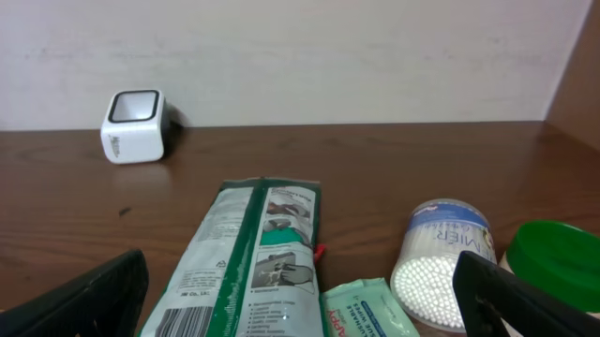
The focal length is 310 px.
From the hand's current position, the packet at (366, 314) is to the right.
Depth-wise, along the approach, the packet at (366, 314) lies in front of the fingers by 10.0 centimeters.
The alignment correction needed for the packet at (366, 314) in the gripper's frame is 5.4 centimeters right and 13.6 centimeters down.
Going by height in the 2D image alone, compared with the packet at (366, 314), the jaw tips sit higher.
